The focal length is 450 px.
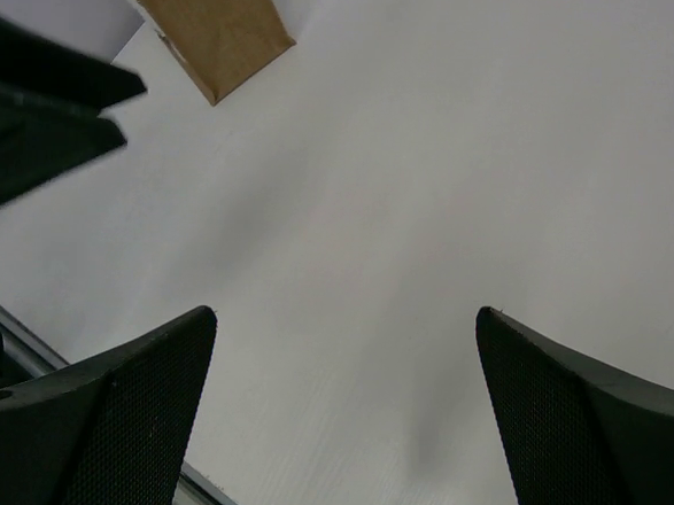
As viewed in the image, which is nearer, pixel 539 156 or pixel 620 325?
pixel 620 325

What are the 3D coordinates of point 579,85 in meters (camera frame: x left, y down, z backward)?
(-0.239, -0.165, -0.437)

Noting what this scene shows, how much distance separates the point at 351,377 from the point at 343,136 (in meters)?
0.27

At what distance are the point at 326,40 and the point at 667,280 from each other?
1.548 ft

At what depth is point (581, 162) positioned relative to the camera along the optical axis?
402 mm

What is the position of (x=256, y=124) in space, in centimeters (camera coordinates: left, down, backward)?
(9.9, -15.8, -56.1)

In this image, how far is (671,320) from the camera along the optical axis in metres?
0.33

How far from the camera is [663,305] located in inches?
13.01

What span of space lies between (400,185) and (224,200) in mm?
206

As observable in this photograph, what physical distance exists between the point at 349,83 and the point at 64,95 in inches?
13.69

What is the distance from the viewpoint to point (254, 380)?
414 mm

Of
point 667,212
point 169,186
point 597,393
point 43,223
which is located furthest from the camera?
point 43,223

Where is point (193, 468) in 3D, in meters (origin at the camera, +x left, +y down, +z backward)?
(0.129, 0.195, -0.400)

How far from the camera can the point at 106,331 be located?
0.50m

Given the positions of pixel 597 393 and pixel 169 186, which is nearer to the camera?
pixel 597 393

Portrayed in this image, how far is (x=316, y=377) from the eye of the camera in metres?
0.40

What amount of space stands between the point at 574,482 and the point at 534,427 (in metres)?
0.02

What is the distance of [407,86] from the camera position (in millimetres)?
508

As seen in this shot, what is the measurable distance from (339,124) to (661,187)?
1.056 feet

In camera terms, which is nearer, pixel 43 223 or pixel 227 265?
pixel 227 265

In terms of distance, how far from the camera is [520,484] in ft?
0.35

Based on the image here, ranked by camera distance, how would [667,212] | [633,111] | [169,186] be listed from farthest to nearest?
1. [169,186]
2. [633,111]
3. [667,212]

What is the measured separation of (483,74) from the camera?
0.48 meters
